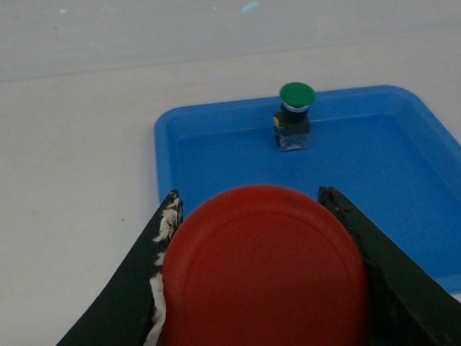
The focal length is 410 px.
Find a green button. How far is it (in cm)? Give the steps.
Location: (295, 94)
Edge pixels: (280, 95), (314, 95)
Size in pixels = 314 − 280 = 34 px
True size ≈ 3.6 cm
Depth = focal length × true size / size in pixels = 410 × 3.6 / 34 = 43.4 cm
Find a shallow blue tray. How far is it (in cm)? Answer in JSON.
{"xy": [380, 148], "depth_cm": 47.8}
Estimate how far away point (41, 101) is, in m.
0.56
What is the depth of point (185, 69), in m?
0.61
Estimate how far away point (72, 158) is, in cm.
47.5
